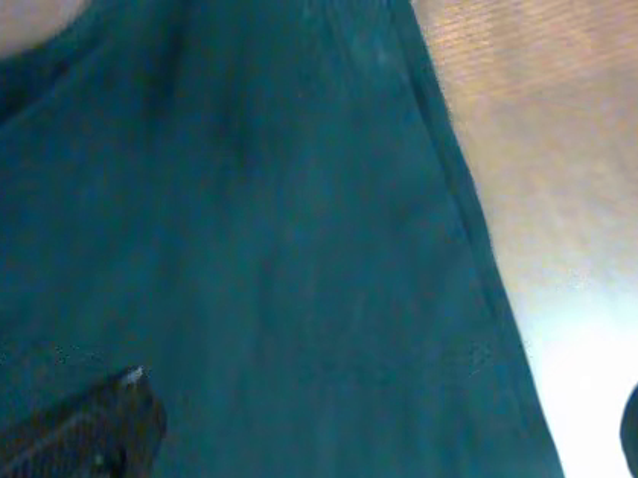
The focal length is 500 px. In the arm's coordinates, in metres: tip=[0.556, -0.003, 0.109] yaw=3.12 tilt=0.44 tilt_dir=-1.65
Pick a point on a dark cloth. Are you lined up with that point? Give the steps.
Dark cloth: pixel (201, 221)
Spot straight below the gripper: (385, 356)
Offset right in the image ≈ -0.076 m
Offset up in the image ≈ 0.056 m
Image right, in the arm's axes = (cos(yaw), sin(yaw)) = (cos(3.12), sin(3.12)) = (-1.000, 0.022)
Image up, in the arm's axes = (-sin(yaw), cos(yaw)) = (-0.022, -1.000)
Move = offset right × image right + offset up × image up = -0.076 × (-1.000, 0.022) + 0.056 × (-0.022, -1.000) = (0.075, -0.058) m
New position = tip + move = (0.556, -0.003) + (0.075, -0.058) = (0.631, -0.061) m
Distance to move = √(0.075² + (-0.058)²) = 0.095 m
Lined up (within 0.02 m)? 0.095 ≥ 0.02, so no
